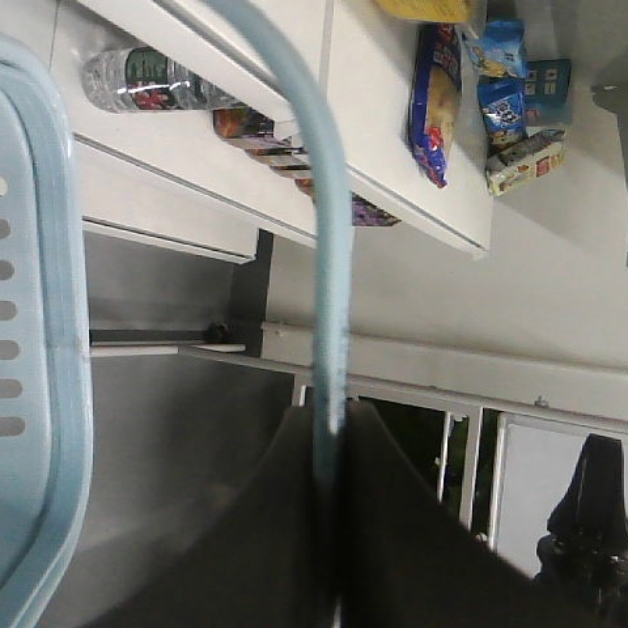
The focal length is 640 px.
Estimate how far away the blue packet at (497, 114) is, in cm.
120.0
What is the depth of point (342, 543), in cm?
9.9
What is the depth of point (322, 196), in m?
0.10
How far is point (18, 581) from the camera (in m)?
0.27
